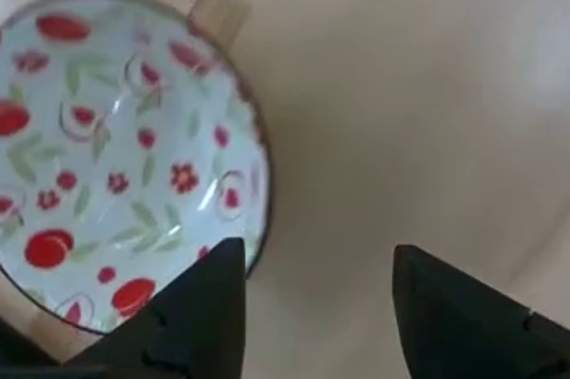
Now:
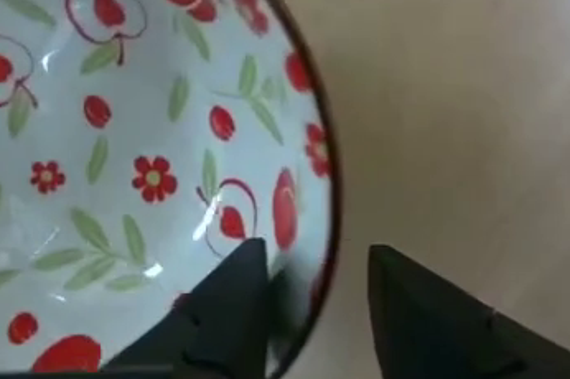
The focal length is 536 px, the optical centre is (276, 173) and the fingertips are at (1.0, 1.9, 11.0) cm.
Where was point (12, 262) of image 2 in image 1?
[98, 237]
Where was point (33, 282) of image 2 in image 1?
[112, 248]
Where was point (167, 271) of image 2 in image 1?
[194, 234]
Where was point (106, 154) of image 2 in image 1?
[153, 164]
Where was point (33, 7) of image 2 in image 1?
[106, 78]
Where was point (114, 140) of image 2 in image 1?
[158, 155]
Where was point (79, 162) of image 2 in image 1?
[137, 171]
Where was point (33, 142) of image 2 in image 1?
[108, 161]
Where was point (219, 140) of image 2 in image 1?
[220, 148]
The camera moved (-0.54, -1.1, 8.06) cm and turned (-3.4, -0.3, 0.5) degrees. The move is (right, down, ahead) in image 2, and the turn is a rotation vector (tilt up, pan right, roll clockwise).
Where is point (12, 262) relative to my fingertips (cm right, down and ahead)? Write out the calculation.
Match in image 1: (98, 237)
Lens distortion: small
Corrected for the turn = (98, 237) rotated by (3.4, 0.3, -0.5) degrees = (102, 206)
Shift in x = 102 - 12 = 90 px
Pixels from centre = 102 - 276 = -174 px
Depth = (focal length * move right - pixels from centre * move ahead) / shift = (536 * (-0.54) - (-174) * 8.06) / 90 = (-289.44 - (-1402.44)) / 90 = 1113 / 90 = 12.4 cm
Right of the camera = (x - centre x) * depth / focal length = (12 - 276) * 12.4 / 536 = -6.1 cm
Down from the camera = (y - centre y) * depth / focal length = (262 - 173) * 12.4 / 536 = 2.1 cm
Offset = (right, down, depth) - fingertips = (-6.1, 2.1, 12.4) - (1.0, 1.9, 11.0) = (-7.1, 0.2, 1.4) cm
Between the fingers? no
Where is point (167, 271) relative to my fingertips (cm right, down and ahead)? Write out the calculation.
Match in image 1: (194, 234)
Lens distortion: small
Corrected for the turn = (194, 234) rotated by (3.4, 0.3, -0.5) degrees = (198, 203)
Shift in y = 203 - 271 = -68 px
Pixels from centre = 203 - 173 = 30 px
Depth = (focal length * move down - pixels from centre * move ahead) / shift = (536 * (-1.1) - 30 * 8.06) / (-68) = (-589.6 - 241.8) / (-68) = -831.4 / (-68) = 12.2 cm
Right of the camera = (x - centre x) * depth / focal length = (167 - 276) * 12.2 / 536 = -2.5 cm
Down from the camera = (y - centre y) * depth / focal length = (271 - 173) * 12.2 / 536 = 2.2 cm
Offset = (right, down, depth) - fingertips = (-2.5, 2.2, 12.2) - (1.0, 1.9, 11.0) = (-3.5, 0.3, 1.2) cm
Between the fingers? maybe
